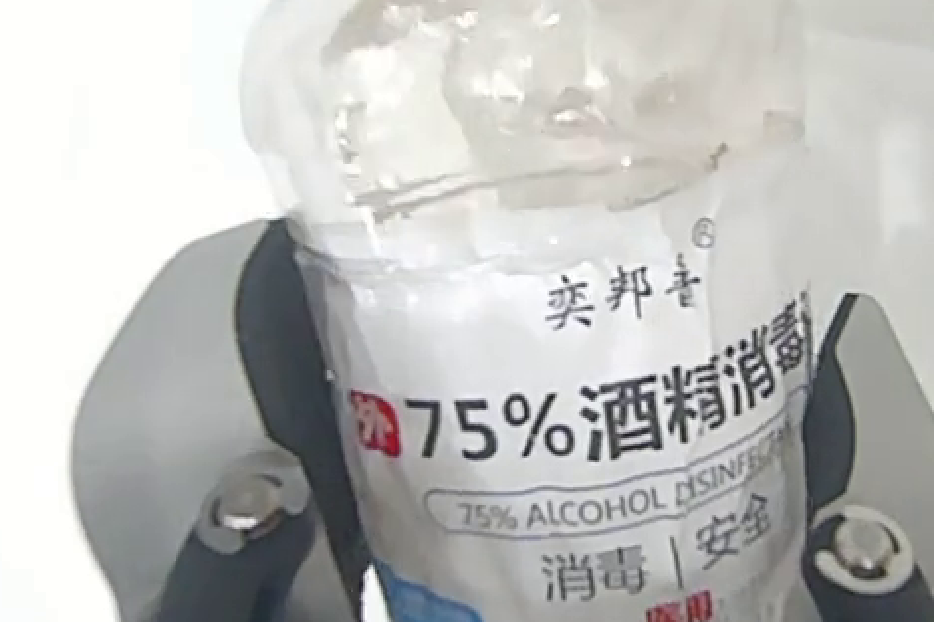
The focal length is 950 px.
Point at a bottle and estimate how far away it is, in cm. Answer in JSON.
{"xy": [520, 86], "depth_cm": 9.2}
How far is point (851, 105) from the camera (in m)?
0.154
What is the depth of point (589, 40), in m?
0.093
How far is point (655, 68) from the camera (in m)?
0.095
